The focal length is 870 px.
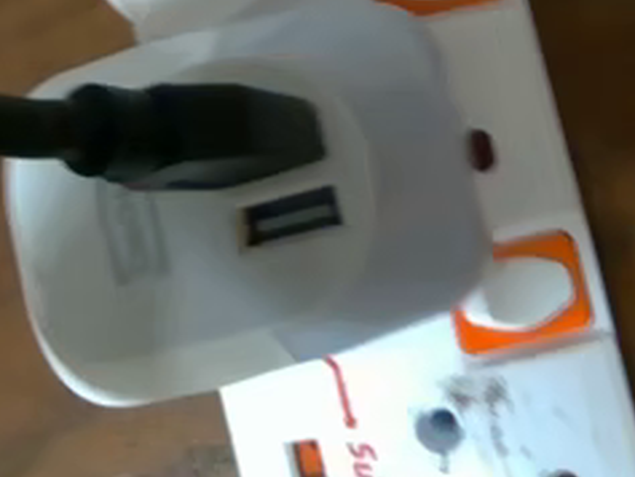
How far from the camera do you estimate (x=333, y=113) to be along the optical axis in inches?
4.23

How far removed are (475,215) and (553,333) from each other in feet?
0.123

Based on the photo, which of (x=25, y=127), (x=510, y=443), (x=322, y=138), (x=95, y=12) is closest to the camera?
(x=25, y=127)

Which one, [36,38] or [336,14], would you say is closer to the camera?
[336,14]

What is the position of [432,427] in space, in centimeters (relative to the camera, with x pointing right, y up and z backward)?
(1.8, -3.0, -14.1)

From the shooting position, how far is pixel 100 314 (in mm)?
118

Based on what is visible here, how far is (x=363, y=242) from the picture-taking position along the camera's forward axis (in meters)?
0.108

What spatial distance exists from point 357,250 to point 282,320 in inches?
0.53

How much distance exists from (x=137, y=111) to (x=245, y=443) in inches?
3.39

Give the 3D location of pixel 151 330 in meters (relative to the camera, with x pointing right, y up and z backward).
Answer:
(-0.022, -0.012, -0.116)

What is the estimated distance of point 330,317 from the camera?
11.1cm

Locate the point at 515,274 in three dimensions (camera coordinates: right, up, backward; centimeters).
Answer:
(3.1, -0.5, -13.9)

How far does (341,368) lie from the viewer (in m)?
0.144

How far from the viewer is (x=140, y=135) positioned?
0.079m

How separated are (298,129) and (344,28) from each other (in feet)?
0.065

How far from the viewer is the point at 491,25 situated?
140 millimetres

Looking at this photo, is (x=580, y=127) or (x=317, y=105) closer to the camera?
(x=317, y=105)

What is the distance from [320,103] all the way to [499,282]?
4.8 cm

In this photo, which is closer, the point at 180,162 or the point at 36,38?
the point at 180,162

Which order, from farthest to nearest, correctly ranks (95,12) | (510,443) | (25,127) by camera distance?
(95,12) → (510,443) → (25,127)

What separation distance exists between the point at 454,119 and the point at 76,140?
0.171 feet

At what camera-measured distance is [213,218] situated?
112 mm

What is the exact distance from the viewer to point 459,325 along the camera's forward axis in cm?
14.0
